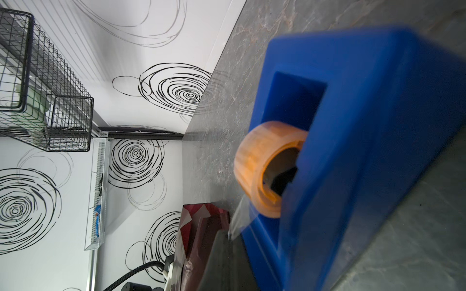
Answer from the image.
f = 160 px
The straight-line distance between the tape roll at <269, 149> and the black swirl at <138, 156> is 973 millimetres.
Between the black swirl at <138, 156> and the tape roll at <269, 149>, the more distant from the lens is the black swirl.
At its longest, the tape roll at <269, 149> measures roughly 39 millimetres.
